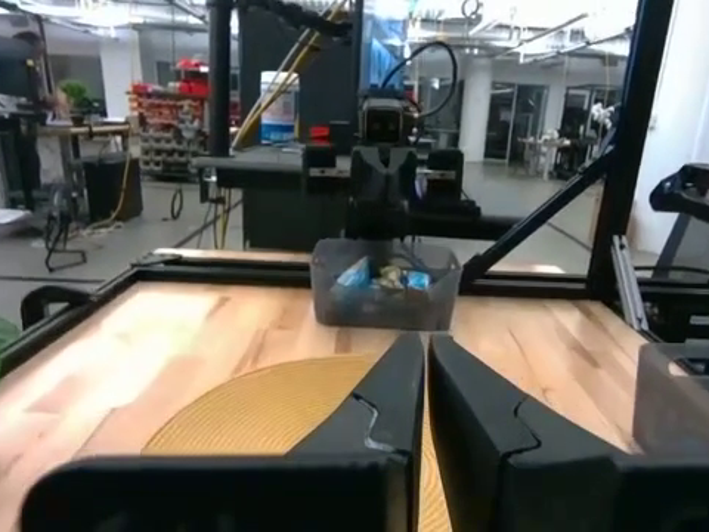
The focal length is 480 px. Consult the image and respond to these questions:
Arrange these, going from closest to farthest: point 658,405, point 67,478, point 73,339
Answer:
point 67,478, point 658,405, point 73,339

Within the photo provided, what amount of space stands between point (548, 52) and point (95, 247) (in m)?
3.85

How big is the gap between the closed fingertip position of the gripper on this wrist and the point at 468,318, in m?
0.59

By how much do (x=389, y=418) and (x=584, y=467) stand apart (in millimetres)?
31

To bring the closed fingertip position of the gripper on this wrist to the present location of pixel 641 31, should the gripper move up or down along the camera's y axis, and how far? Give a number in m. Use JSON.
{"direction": "up", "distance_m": 0.325}

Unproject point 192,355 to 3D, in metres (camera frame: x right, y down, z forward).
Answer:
(-0.190, 0.106, 0.574)

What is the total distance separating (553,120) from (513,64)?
0.61m

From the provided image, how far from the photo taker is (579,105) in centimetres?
410.3

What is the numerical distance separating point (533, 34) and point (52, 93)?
400.3cm

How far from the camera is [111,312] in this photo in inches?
26.37

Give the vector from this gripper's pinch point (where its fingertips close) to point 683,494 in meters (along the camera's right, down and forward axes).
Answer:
(0.008, -0.003, -0.075)

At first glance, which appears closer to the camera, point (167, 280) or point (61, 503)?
point (61, 503)

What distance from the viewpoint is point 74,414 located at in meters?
0.47

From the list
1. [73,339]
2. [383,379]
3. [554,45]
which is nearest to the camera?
[383,379]

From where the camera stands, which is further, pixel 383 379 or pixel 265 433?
pixel 265 433

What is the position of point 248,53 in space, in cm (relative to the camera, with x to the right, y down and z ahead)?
(-50.0, -100.8, 230.7)

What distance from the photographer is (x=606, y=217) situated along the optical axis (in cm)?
71.4

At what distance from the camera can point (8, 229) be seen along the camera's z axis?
3363mm

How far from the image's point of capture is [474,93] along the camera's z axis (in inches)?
164.99

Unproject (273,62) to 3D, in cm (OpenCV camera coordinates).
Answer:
(-37.9, -96.2, 229.3)

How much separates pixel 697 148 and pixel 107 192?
4.62 meters

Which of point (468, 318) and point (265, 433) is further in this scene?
point (468, 318)

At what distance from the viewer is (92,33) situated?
166.01 inches

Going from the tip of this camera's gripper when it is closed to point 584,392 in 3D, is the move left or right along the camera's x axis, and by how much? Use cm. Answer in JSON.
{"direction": "right", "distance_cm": 23.7}

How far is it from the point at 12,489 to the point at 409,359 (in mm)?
424

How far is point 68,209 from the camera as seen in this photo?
11.955 feet

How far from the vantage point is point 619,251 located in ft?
2.31
